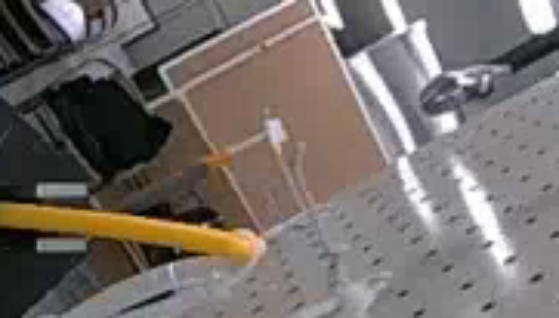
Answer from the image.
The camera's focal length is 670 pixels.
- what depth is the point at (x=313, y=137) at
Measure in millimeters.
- 3647 millimeters
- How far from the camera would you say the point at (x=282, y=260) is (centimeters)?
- 52.8 centimeters
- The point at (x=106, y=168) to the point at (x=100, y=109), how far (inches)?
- 10.4 inches
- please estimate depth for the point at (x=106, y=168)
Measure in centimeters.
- 304.2 centimeters
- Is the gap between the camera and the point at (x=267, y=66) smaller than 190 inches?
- yes
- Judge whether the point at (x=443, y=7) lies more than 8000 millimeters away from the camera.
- no
